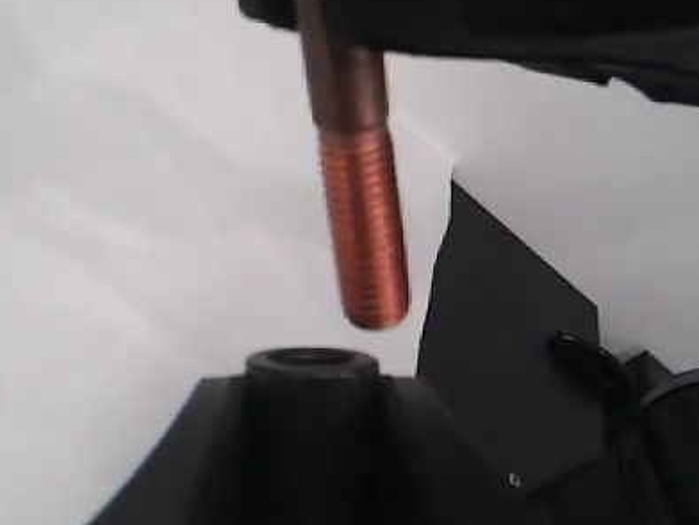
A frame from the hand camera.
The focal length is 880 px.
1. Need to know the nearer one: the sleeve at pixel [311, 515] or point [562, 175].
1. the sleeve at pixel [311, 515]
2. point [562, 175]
1
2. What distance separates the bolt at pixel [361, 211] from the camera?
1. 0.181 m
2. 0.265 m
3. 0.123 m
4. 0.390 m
3
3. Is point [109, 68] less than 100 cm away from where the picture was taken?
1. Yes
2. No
1
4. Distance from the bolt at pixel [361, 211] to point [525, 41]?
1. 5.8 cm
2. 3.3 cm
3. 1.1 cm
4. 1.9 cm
2
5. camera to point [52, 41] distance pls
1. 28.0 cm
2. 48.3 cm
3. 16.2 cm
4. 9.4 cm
2
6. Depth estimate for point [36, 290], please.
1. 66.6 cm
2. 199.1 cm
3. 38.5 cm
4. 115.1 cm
3
